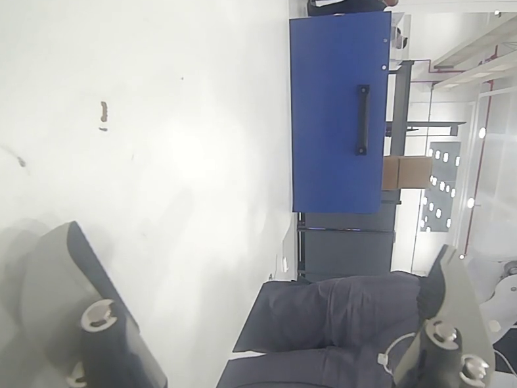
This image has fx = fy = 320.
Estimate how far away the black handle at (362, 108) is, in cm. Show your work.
True size ≈ 13.6 cm
Opposite edges: (361, 154), (364, 84)
Size in the image = √((364 - 361)² + (154 - 84)²) = 70 px
Distance from the camera = focal length · true size / size in the image = 320 · 13.6 / 70 = 62.2 cm
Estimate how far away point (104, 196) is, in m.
0.127
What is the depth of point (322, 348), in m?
0.909
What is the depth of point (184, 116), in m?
0.193
